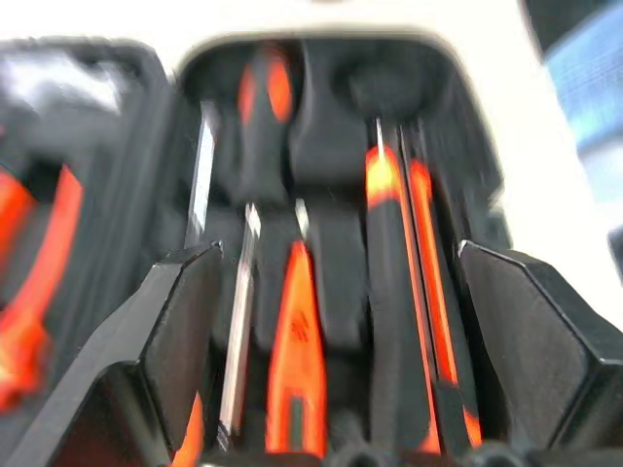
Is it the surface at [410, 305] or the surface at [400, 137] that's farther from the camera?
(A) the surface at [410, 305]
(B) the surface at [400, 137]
(B)
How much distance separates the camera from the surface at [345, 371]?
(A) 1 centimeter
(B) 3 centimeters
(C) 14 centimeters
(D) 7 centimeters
(C)
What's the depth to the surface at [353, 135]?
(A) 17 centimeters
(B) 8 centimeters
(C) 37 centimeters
(A)
